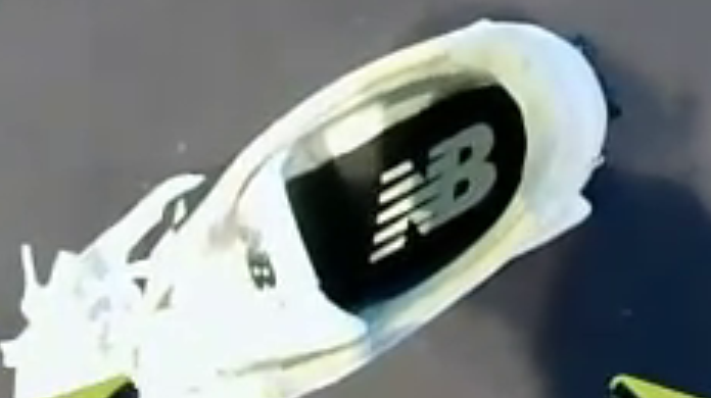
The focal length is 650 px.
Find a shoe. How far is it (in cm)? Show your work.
Location: (243, 289)
Opposite edges: (255, 141), (370, 357)
Apparent size = √((370 - 255)² + (357 - 141)²) = 245 px
True size ≈ 7.2 cm
Distance from the camera = focal length × true size / apparent size = 650 × 7.2 / 245 = 19.1 cm
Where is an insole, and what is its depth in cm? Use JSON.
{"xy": [393, 206], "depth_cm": 23.9}
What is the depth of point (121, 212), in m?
0.30
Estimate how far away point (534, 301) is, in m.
0.26
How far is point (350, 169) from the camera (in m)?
0.25
